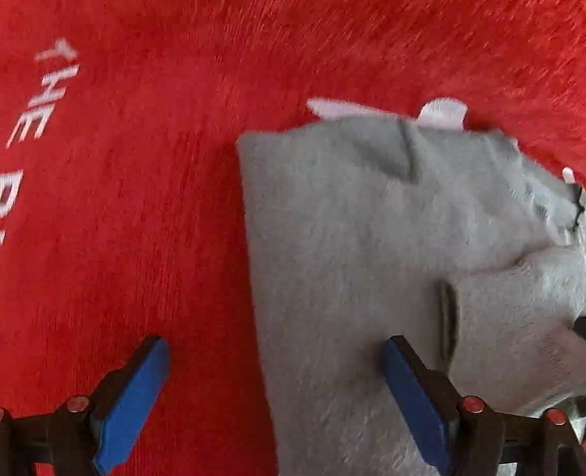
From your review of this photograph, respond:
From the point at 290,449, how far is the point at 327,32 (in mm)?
177

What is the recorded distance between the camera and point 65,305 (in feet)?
0.284

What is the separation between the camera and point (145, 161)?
10.9 centimetres

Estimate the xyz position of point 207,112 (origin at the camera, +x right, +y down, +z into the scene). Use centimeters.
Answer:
(-3.5, -5.2, 12.2)

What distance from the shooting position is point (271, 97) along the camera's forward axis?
13.1cm

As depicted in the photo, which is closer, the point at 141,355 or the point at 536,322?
the point at 141,355

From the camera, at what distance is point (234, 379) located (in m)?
0.092

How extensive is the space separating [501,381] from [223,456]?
11.0 centimetres

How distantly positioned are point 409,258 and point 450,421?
0.065 metres

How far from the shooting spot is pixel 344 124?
0.427 feet

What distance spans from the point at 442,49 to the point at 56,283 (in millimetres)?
202

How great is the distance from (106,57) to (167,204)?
0.096m

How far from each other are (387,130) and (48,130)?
0.153 meters

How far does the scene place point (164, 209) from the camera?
0.104 metres

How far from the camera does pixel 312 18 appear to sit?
12.7 centimetres

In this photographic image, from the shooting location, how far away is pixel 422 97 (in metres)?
0.159

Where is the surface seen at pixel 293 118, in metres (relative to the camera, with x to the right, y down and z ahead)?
(0.000, -0.051, 0.130)

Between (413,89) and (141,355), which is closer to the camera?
(141,355)

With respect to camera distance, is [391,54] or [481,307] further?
[391,54]

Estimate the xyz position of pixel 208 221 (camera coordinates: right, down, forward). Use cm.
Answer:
(-2.9, -0.6, 10.6)

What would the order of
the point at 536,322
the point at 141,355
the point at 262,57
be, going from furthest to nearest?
the point at 262,57, the point at 536,322, the point at 141,355

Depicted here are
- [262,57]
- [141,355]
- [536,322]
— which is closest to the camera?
[141,355]

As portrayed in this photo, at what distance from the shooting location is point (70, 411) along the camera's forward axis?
0.056 m
